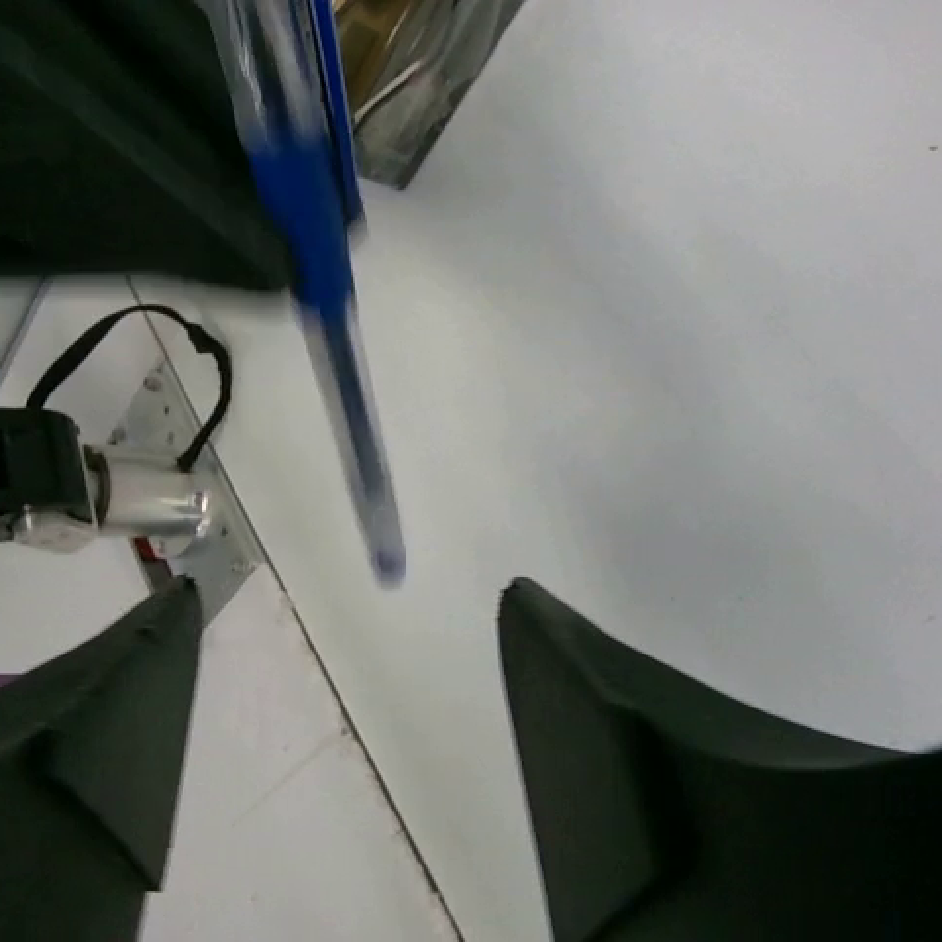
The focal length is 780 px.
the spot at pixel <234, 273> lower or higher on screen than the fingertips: higher
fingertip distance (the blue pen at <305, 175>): 3 in
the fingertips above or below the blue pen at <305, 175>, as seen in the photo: below
